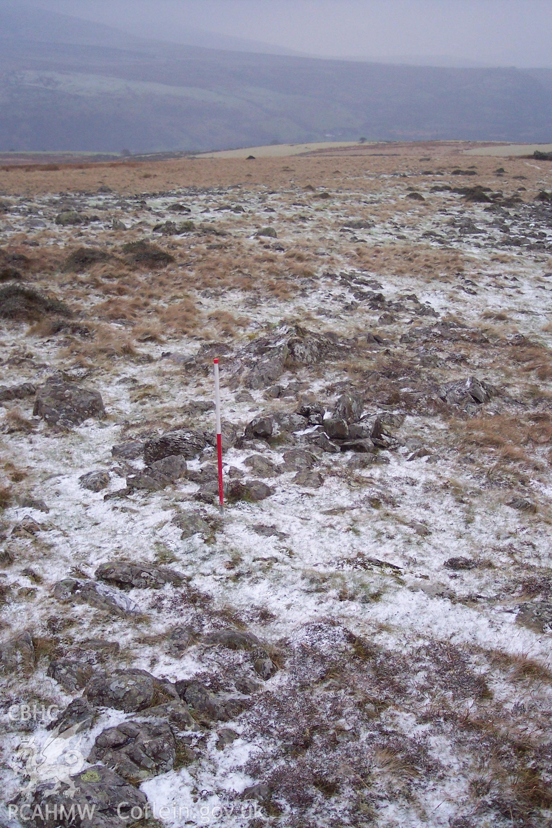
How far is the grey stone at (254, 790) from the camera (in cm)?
378.1
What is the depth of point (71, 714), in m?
4.223
